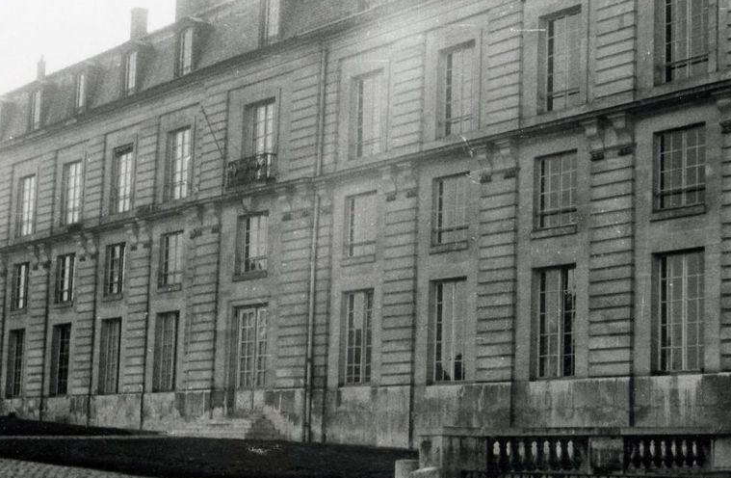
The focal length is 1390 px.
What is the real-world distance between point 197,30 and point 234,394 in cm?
1144

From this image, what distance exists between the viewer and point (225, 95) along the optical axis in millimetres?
39606

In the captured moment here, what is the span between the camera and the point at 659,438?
17.8m

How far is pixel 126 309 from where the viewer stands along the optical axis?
42.6 metres

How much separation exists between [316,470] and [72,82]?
2690 centimetres

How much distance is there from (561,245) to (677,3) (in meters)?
5.44

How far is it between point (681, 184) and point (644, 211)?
88 cm

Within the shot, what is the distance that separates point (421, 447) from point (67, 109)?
3292 centimetres

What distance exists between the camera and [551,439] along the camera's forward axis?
57.4ft

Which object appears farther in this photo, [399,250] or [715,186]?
[399,250]

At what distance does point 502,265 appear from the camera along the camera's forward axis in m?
30.2

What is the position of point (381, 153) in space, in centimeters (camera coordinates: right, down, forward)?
(40, -208, 3385)

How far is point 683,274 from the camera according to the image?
2678 cm

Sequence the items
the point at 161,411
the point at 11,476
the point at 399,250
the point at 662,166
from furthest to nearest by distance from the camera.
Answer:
the point at 161,411, the point at 399,250, the point at 662,166, the point at 11,476

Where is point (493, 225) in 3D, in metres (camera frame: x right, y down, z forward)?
(2.81, -0.29, 30.49)

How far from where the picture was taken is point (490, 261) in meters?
30.5

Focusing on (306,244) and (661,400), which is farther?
(306,244)

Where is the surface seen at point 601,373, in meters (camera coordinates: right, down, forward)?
(4.69, 2.67, 27.62)

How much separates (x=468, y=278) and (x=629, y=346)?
16.2ft

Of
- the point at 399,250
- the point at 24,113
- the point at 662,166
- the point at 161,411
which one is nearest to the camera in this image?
the point at 662,166

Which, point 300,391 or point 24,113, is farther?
point 24,113

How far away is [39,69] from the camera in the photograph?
51.6 m

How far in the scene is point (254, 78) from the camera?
38.6 metres
